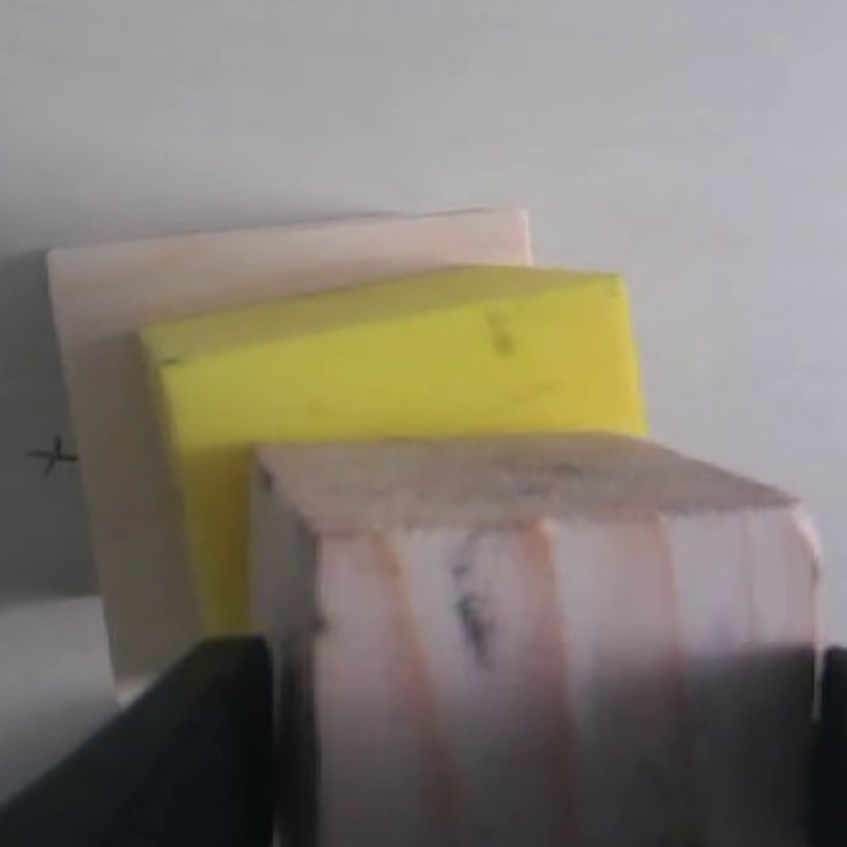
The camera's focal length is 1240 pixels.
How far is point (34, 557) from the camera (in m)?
0.273
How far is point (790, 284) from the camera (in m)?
0.333
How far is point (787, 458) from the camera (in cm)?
34.1
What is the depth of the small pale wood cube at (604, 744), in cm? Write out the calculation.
Physical size ≈ 4.7 cm
Endpoints: (287, 757), (808, 737)
Apparent size = sqrt((808 - 287)^2 + (757 - 737)^2) = 521 px
Distance from the camera = focal length * physical size / apparent size = 1240 * 4.7 / 521 = 11.2 cm
